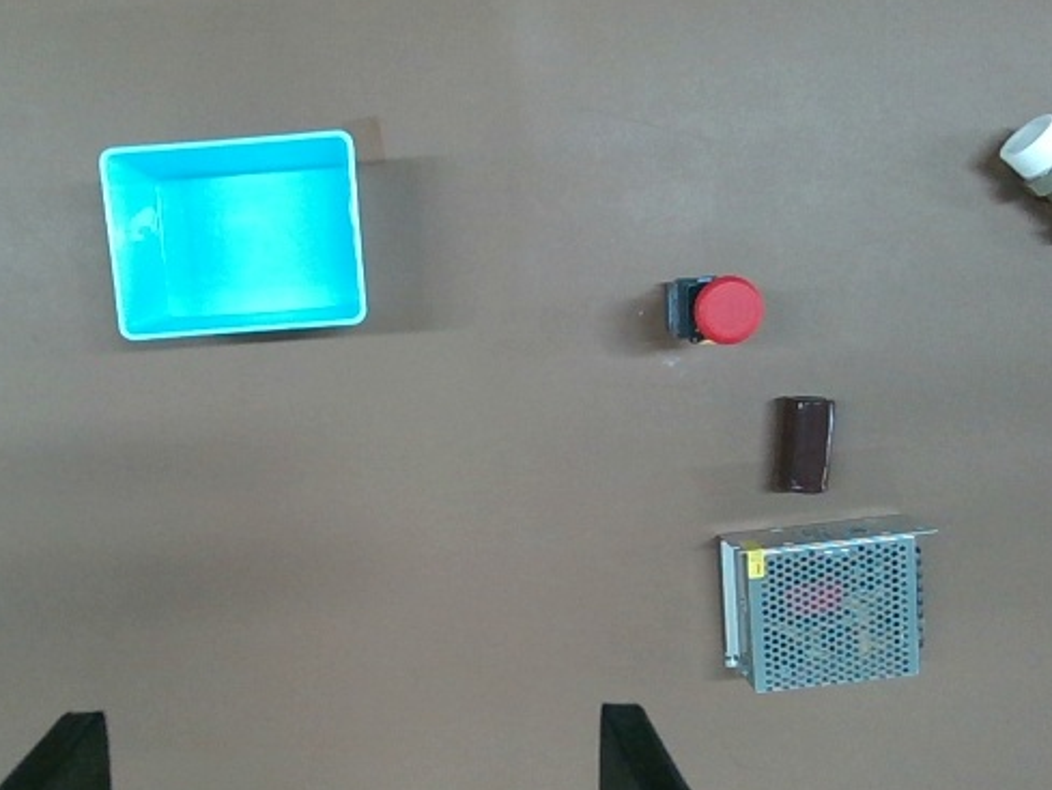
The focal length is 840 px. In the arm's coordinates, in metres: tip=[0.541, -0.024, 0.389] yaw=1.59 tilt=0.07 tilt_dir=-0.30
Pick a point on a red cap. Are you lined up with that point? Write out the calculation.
Red cap: at (728, 311)
Going straight down, the gripper lands at: (410, 410)
Offset right in the image ≈ 0.185 m
Offset up in the image ≈ 0.066 m
Image right, in the arm's axes = (cos(yaw), sin(yaw)) = (cos(1.59), sin(1.59)) = (-0.019, 1.000)
Image up, in the arm's axes = (-sin(yaw), cos(yaw)) = (-1.000, -0.019)
Move = offset right × image right + offset up × image up = 0.185 × (-0.019, 1.000) + 0.066 × (-1.000, -0.019) = (-0.070, 0.184) m
Target = tip + move = (0.541, -0.024) + (-0.070, 0.184) = (0.471, 0.160) m
Distance to move = √((-0.070)² + 0.184²) = 0.197 m
Lined up (within 0.02 m)? 0.197 ≥ 0.02, so no
